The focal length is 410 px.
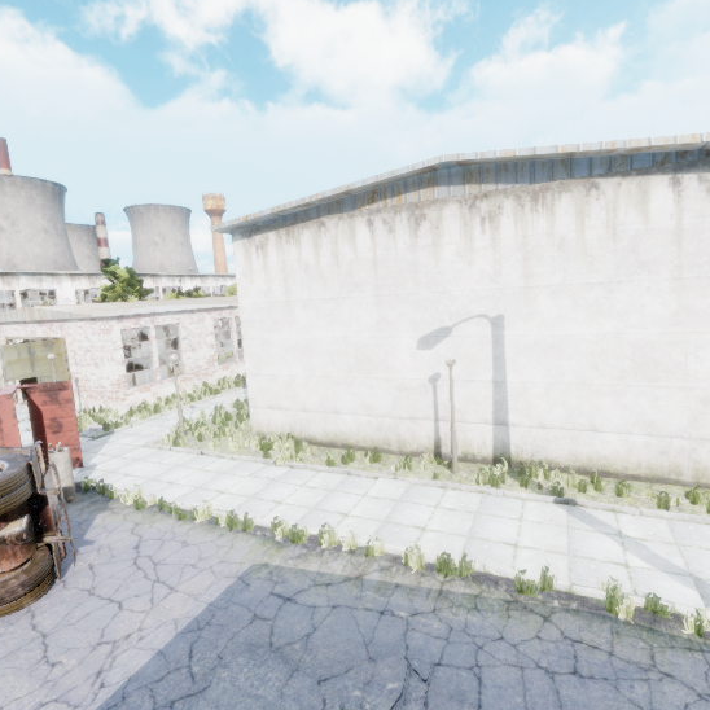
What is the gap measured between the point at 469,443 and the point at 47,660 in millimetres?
10293

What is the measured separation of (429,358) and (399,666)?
8.17m

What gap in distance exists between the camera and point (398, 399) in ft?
44.3

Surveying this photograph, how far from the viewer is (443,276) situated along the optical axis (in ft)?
39.8

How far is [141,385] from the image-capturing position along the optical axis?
23400 millimetres

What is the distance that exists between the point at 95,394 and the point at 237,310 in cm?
1019

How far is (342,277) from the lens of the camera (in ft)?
44.9

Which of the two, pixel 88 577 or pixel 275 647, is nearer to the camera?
pixel 275 647

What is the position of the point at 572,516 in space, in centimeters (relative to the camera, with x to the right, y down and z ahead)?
(504, 371, 948)

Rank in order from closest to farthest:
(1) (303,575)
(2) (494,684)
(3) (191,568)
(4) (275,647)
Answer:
1. (2) (494,684)
2. (4) (275,647)
3. (1) (303,575)
4. (3) (191,568)

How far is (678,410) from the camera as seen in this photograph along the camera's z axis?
10.0 m

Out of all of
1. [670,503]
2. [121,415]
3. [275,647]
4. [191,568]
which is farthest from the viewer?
[121,415]

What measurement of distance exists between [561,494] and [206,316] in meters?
23.2

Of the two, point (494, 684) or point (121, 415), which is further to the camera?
point (121, 415)

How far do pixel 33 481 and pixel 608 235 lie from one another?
45.2ft

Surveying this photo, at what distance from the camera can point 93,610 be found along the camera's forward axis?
804cm

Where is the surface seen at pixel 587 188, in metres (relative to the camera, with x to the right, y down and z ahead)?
(5.95, -4.27, 10.09)

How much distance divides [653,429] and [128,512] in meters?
14.0

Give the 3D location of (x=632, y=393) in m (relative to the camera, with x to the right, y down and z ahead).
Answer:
(7.24, 0.97, 10.43)

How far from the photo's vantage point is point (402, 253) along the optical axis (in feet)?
41.3

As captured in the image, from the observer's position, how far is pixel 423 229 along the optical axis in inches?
480

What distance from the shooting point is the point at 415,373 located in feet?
42.9
